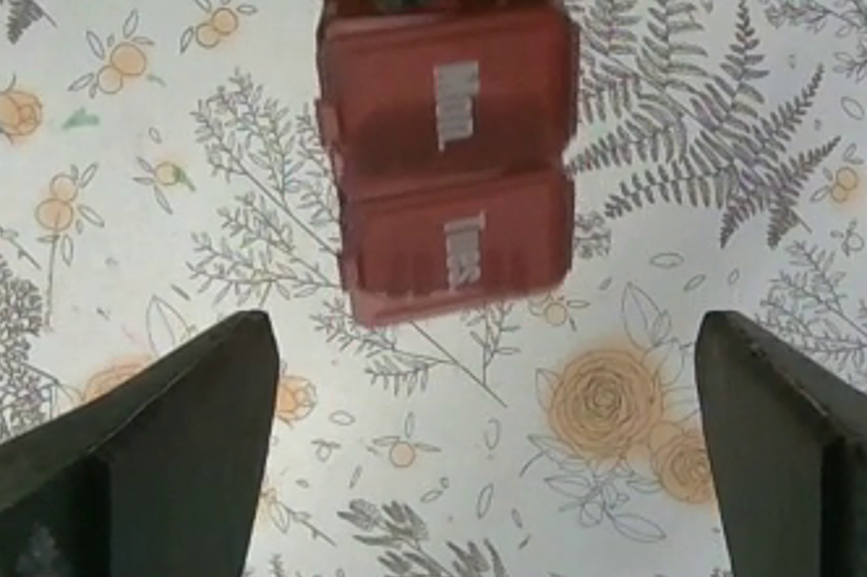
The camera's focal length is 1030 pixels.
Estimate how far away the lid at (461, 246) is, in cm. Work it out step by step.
Actual size: about 3.9 cm
Endpoints: (343, 267), (572, 227)
Size in the image = sqrt((572 - 343)^2 + (267 - 227)^2) = 232 px
Depth = focal length * actual size / size in the image = 1030 * 3.9 / 232 = 17.3 cm
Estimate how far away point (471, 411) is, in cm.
37.6
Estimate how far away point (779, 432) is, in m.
0.108
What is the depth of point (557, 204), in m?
0.172
